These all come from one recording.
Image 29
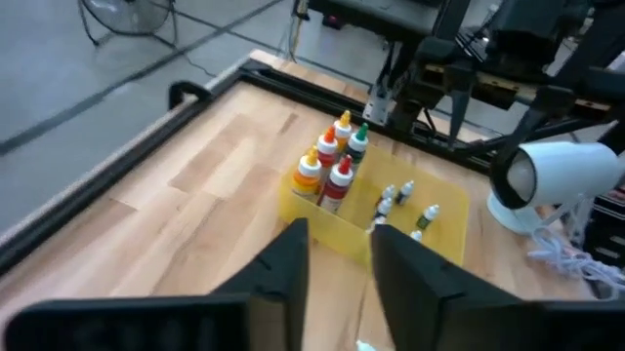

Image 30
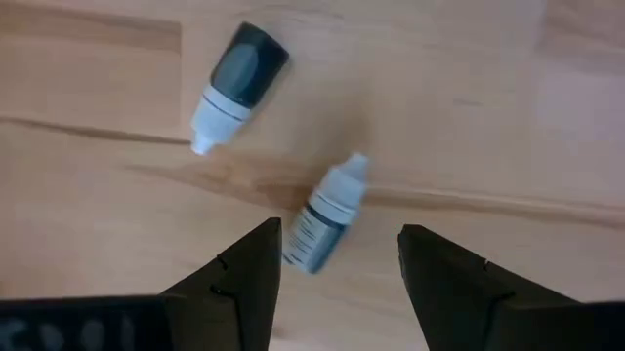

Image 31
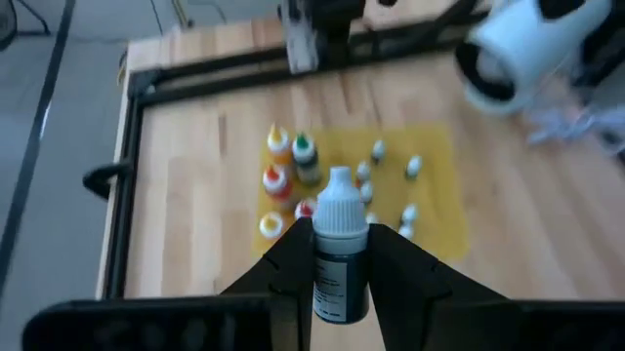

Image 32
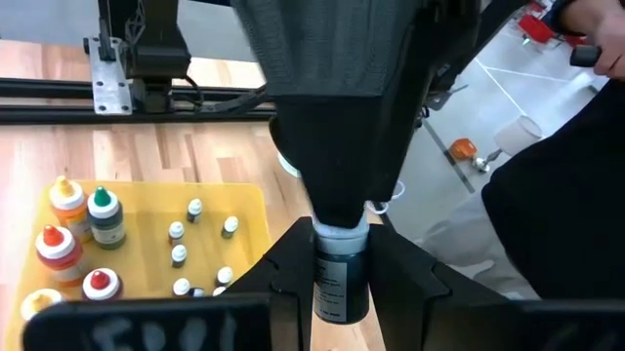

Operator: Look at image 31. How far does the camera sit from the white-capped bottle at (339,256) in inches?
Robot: 3.6 inches
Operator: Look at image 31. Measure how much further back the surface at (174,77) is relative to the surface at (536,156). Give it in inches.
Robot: 4.8 inches
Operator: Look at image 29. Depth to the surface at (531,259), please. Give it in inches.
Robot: 20.5 inches
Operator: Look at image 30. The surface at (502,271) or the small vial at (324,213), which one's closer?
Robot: the surface at (502,271)
